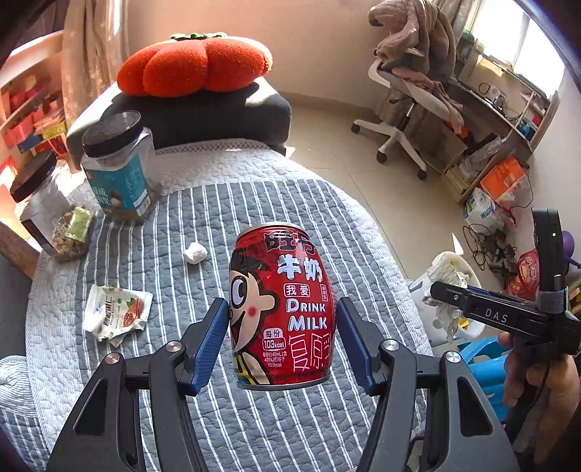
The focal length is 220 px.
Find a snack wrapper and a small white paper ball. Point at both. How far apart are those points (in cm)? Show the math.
Snack wrapper: at (116, 314), depth ≈ 21.9 cm
Small white paper ball: at (195, 252), depth ≈ 27.7 cm
Gap across the image ≈ 12.8 cm
Depth gap = 27.7 - 21.9 = 5.8 cm
Straight-line distance = √(gap across the image² + depth gap²) = √(12.8² + 5.8²) = 14.1 cm
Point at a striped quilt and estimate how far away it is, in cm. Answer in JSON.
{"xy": [254, 203], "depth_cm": 36.2}
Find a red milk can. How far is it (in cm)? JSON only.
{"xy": [281, 305], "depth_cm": 9.1}
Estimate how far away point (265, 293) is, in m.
0.09
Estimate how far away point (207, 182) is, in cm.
36.3
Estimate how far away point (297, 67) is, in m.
1.14
